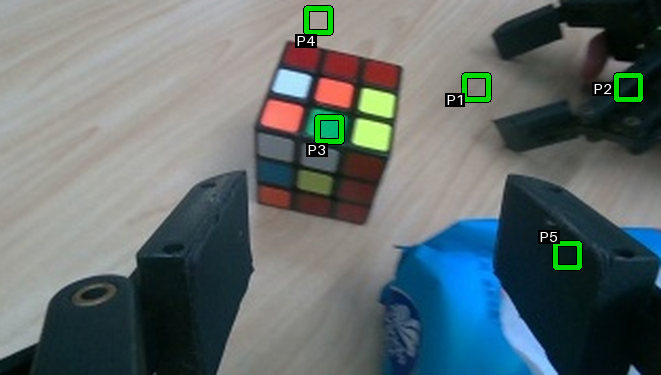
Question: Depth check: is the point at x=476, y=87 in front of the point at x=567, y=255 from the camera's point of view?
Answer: no

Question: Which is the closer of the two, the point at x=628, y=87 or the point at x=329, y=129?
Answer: It looks like the point at x=329, y=129 is nearer.

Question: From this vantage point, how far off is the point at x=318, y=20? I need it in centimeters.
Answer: Roughly 31.0 centimeters from the viewpoint.

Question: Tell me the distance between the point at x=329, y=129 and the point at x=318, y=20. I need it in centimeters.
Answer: About 15.5 centimeters, straight-line.

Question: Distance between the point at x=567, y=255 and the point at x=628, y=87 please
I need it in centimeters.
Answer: About 18.5 centimeters.

